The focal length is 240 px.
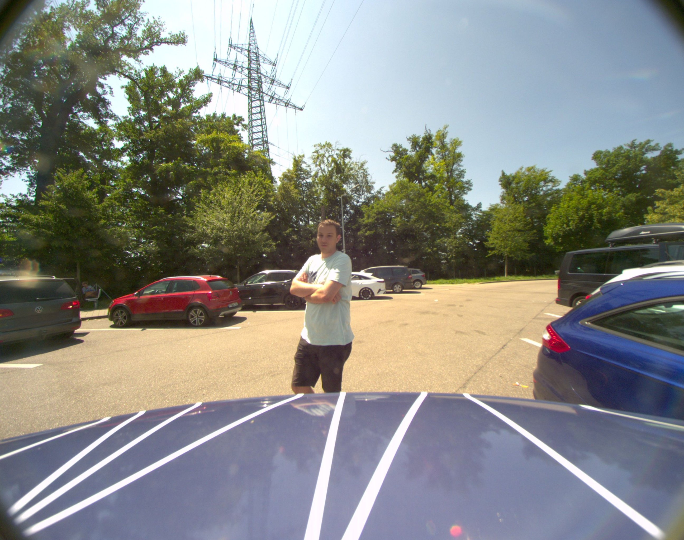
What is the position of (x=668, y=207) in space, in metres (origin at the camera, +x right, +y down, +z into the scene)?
(19.08, -3.81, 14.08)

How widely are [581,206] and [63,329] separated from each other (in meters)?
35.8

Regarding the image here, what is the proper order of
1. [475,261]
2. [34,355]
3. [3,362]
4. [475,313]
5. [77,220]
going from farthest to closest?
[475,261]
[77,220]
[475,313]
[34,355]
[3,362]

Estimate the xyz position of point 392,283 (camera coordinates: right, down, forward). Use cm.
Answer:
(296, 67, 1459)

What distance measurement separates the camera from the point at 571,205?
24602 millimetres

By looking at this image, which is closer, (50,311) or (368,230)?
(50,311)

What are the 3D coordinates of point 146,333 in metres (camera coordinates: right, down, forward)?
(-5.71, 1.77, 6.95)

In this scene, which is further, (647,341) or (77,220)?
(77,220)

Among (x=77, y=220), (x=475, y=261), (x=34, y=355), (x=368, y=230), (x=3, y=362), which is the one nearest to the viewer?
(x=3, y=362)

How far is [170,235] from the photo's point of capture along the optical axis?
1996 cm

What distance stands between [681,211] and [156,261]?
3653 centimetres

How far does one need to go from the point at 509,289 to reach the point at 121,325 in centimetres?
1994

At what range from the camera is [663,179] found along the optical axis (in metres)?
43.5

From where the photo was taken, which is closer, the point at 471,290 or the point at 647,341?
the point at 647,341

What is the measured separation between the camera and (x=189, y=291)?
696 cm

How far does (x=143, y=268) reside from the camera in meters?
18.8

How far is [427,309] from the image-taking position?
956 centimetres

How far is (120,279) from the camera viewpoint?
18755 millimetres

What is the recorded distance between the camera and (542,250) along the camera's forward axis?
132 feet

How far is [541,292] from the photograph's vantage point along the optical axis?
14.2 m

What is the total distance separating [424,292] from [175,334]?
13882mm

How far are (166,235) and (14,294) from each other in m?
15.7

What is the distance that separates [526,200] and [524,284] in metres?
25.9
